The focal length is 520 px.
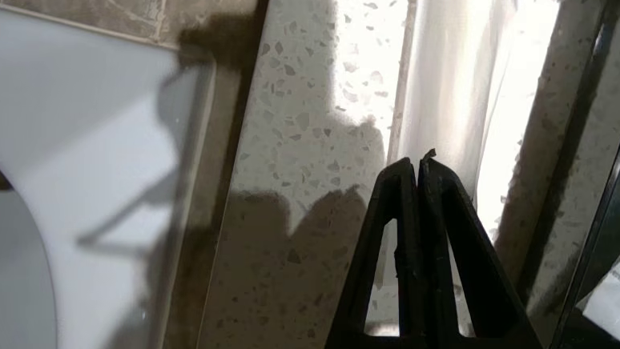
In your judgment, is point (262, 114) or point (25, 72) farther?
point (25, 72)

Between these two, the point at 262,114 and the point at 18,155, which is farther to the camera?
the point at 18,155

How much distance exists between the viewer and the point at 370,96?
0.181 m

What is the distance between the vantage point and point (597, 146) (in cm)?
16.9

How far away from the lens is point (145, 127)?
0.513m

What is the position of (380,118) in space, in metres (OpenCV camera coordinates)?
(0.025, -0.020, 0.181)

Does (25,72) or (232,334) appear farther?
(25,72)

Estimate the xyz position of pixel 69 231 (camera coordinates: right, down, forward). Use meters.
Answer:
(-0.221, 0.054, 0.510)

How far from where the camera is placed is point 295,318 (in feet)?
0.624

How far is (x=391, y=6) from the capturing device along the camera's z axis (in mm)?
178

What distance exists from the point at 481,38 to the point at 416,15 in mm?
23

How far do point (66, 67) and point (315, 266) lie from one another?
41.8 centimetres

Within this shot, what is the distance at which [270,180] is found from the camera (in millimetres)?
186

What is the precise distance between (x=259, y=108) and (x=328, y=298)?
0.072 metres

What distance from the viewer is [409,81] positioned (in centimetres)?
17.5

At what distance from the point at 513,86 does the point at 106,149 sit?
0.420 m

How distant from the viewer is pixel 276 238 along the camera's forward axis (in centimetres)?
18.8

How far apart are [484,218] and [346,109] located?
6.3 centimetres

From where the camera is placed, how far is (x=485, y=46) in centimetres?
16.8

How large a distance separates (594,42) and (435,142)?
6.9cm

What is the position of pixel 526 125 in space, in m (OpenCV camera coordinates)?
(0.077, -0.018, 0.177)
